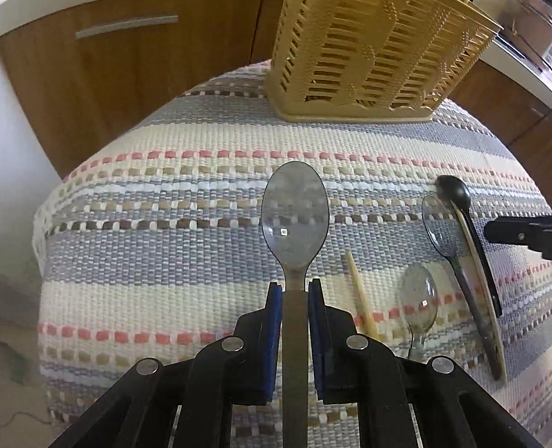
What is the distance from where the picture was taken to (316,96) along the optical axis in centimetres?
20.6

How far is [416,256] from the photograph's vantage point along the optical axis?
0.610 feet

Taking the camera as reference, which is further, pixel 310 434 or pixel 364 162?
pixel 364 162

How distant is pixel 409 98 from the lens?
0.221 meters

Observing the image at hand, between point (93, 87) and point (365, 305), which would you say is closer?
point (365, 305)

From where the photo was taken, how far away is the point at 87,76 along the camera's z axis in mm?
297

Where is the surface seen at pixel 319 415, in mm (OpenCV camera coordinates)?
(23, 110, 130)

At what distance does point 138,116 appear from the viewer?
39.7 centimetres

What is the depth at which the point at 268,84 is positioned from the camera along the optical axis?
22.7 cm

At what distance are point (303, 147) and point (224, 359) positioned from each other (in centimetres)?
17.3

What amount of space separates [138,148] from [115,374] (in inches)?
6.12

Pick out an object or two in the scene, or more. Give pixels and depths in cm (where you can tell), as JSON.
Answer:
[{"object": "striped cloth", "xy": [170, 211], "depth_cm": 17.0}, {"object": "yellow basket", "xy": [377, 45], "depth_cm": 15.8}, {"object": "clear spoon", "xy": [295, 211]}]

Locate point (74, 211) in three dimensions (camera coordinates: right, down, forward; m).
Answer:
(-0.142, -0.008, 0.157)

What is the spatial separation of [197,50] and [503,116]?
2.399 ft

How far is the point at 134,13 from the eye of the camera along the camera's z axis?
0.235 m

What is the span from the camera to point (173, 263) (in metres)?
0.157

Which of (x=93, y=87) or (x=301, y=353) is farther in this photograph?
(x=93, y=87)

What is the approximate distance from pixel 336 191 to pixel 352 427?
161mm
